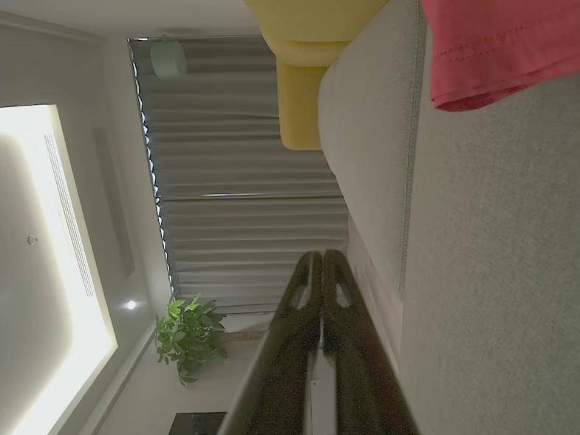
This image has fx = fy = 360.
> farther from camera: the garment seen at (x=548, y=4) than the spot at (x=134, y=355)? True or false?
false
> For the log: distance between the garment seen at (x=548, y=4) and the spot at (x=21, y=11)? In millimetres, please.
about 2906 mm
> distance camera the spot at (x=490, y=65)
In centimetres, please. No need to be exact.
about 14 cm
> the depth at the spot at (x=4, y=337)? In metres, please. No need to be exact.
about 2.44 m
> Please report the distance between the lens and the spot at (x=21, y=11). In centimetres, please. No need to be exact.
about 222 cm
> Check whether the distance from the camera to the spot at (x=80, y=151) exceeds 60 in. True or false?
true
